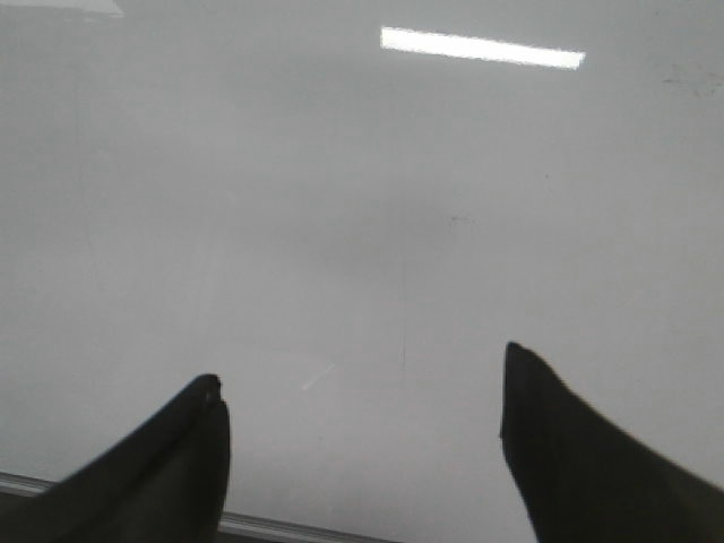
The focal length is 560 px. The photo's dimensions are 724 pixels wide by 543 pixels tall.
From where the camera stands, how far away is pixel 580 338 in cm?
34.1

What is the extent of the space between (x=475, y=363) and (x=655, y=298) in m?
0.111

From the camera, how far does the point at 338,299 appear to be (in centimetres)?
35.2

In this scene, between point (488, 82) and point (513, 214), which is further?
point (513, 214)

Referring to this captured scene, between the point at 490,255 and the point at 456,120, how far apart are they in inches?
3.20

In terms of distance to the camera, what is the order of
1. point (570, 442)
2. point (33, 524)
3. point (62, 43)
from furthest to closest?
point (62, 43) → point (570, 442) → point (33, 524)

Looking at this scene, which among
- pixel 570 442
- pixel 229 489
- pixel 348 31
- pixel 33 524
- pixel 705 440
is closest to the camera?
pixel 33 524

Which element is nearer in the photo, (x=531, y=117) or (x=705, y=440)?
(x=531, y=117)

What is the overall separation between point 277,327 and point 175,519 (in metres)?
0.277

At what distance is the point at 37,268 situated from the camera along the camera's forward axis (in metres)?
0.372

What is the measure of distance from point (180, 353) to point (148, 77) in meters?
0.178

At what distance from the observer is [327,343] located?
0.364 m

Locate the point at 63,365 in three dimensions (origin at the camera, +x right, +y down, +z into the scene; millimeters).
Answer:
(-207, 75, 395)

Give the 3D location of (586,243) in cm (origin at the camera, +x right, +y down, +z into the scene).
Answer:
(13.1, -0.8, 32.1)

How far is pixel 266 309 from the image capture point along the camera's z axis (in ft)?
1.185

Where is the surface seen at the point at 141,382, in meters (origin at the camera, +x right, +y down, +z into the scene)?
(-0.152, 0.087, 0.392)

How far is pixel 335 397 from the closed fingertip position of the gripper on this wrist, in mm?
268

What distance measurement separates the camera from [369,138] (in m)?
0.316

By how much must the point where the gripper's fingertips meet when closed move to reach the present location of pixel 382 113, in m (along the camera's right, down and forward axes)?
(0.011, -0.113, 0.194)

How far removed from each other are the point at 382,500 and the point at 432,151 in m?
0.250

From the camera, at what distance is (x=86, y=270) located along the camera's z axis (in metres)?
0.368

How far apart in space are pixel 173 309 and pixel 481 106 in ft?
0.759

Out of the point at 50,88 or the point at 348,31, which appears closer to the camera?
the point at 348,31

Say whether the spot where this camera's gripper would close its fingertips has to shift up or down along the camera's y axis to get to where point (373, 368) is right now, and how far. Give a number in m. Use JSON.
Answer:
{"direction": "down", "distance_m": 0.040}

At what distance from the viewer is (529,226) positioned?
322 millimetres

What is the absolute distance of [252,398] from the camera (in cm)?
38.6

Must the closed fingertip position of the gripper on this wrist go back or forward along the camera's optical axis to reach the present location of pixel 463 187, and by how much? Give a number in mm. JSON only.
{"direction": "forward", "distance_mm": 202}
